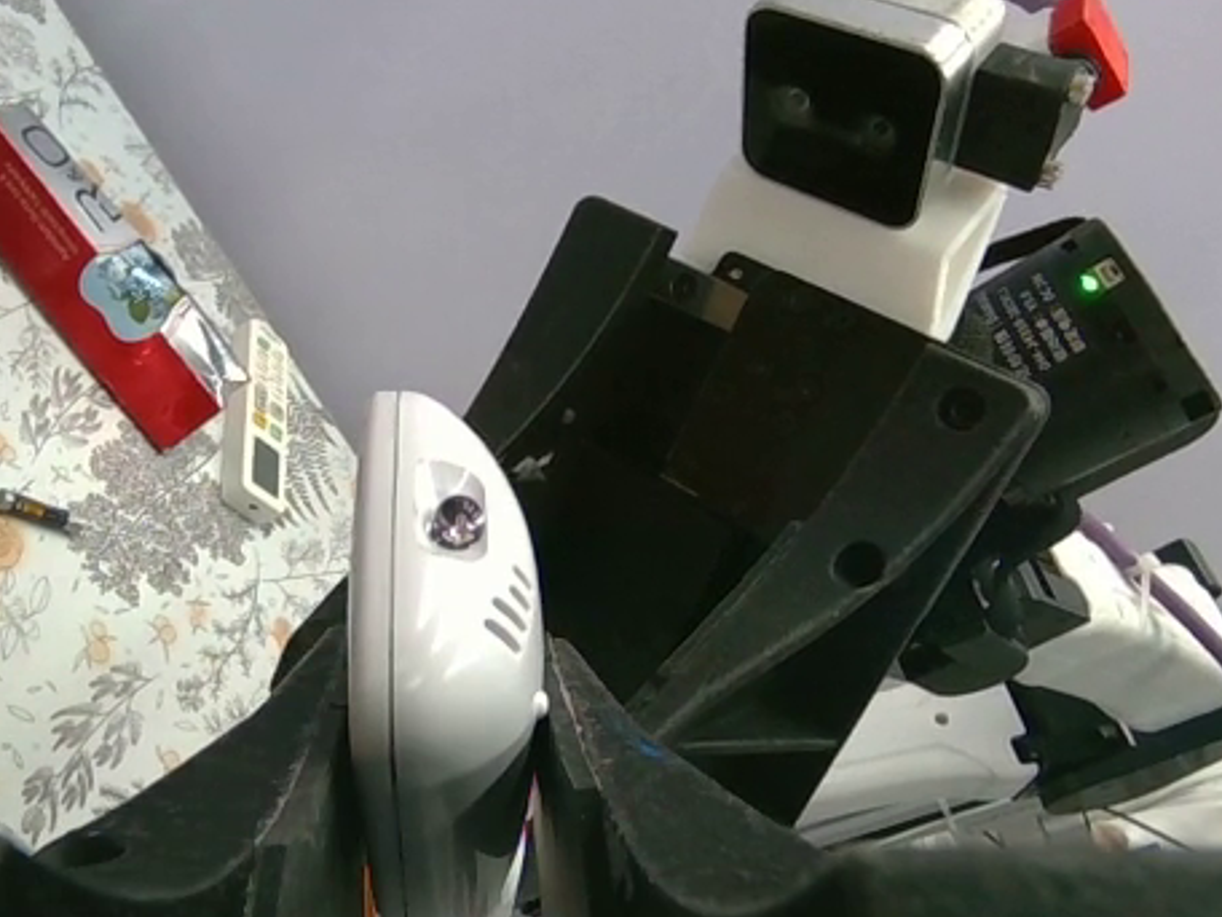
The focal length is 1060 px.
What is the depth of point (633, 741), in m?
0.101
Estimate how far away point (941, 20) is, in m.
0.183
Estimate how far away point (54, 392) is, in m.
0.524
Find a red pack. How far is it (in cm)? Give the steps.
Location: (100, 285)
Endpoints: (42, 309), (134, 232)
Apparent span = √((134 − 42)² + (309 − 232)²) = 120 px
Real span ≈ 6.3 cm
Distance = focal length × real span / apparent span = 1060 × 6.3 / 120 = 55.6 cm
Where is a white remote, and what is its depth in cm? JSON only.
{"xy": [255, 414], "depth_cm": 63.4}
